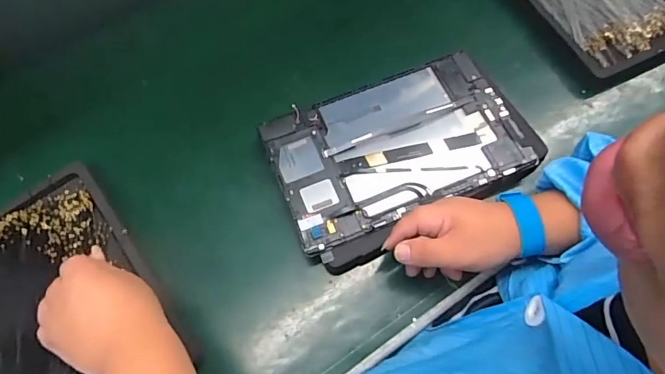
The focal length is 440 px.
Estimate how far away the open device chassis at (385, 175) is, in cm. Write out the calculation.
Endpoints: (301, 245), (531, 126)
Physical size ≈ 25.6 cm
Size in pixels = √((531 − 301)² + (245 − 126)²) = 259 px
Depth = focal length × physical size ÷ size in pixels = 440 × 25.6 ÷ 259 = 43.5 cm
